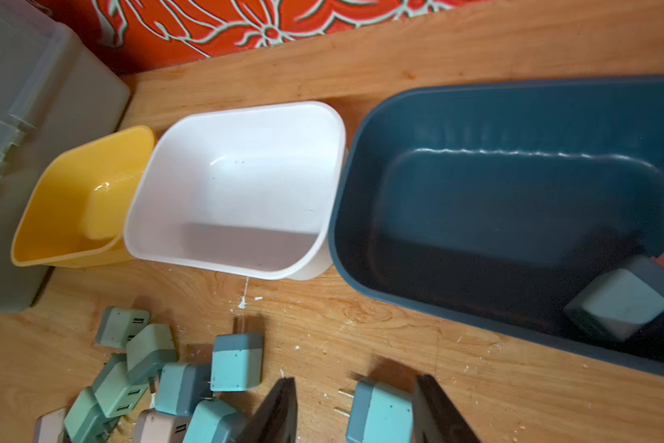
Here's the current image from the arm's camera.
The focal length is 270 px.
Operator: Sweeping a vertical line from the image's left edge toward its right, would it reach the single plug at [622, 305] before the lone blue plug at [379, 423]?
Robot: no
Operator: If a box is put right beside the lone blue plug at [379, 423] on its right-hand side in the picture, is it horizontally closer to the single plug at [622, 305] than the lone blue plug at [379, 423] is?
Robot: yes
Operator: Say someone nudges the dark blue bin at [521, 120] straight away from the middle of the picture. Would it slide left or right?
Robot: right
